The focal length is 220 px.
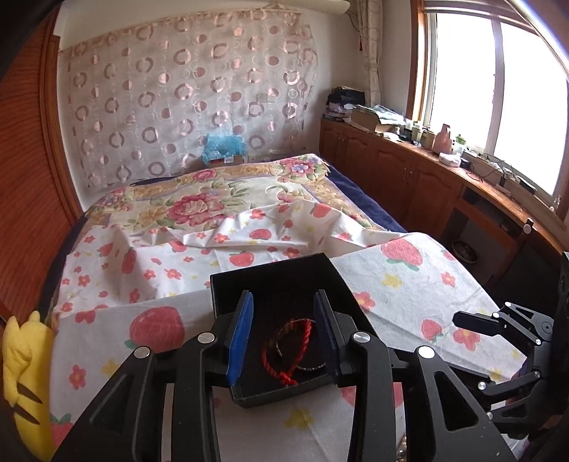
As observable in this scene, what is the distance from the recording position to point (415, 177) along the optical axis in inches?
47.29

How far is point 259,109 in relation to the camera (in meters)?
1.69

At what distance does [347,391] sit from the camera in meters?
0.17

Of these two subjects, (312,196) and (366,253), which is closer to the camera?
(366,253)

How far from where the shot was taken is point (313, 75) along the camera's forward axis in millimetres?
1611

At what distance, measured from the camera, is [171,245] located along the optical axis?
0.70m

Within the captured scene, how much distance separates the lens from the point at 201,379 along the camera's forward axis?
5.4 cm

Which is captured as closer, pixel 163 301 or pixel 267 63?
pixel 163 301

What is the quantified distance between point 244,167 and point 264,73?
1.05 meters

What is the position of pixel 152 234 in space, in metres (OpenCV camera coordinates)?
(-0.527, -0.029, 0.764)

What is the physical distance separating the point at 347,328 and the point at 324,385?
137 mm

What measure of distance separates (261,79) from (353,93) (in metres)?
0.86

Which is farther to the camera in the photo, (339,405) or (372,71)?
(372,71)

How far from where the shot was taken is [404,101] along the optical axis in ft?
4.61

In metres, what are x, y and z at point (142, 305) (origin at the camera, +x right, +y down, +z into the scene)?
(-0.187, 0.084, 0.237)

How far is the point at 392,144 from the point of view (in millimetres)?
1304

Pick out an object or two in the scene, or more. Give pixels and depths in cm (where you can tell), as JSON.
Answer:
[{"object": "red cord bracelet", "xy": [288, 350]}, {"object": "floral quilt", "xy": [213, 203], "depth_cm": 98.2}, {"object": "yellow plush toy", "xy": [25, 373]}, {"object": "black open box", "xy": [274, 281], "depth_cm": 23.6}]

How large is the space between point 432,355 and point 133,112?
2075 mm
